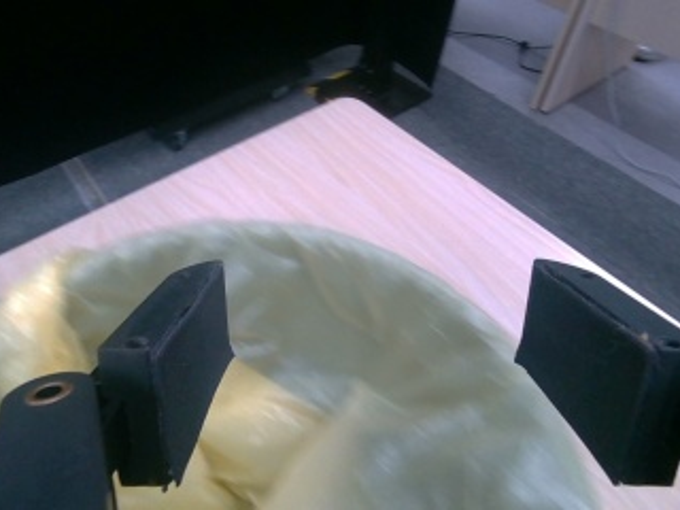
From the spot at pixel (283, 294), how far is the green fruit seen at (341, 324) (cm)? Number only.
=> not visible
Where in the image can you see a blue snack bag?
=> no blue snack bag in this image
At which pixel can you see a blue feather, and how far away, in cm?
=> no blue feather visible
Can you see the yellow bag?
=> yep
